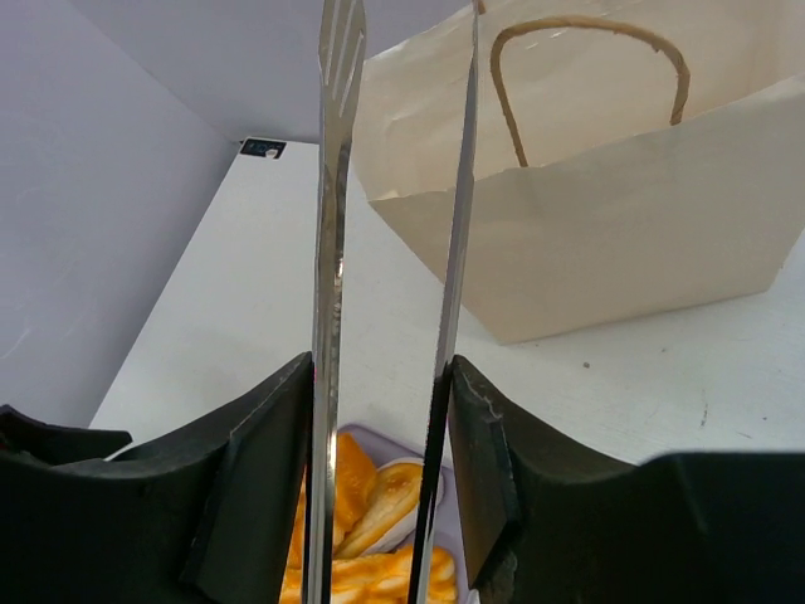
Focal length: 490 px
(1) In the frame, is the croissant at <379, 578> left or right of the gripper jaws?
Solution: left
(2) To drag the lilac tray at <384, 449> across to the croissant at <379, 578>, does it go up or down in the image?
Solution: down
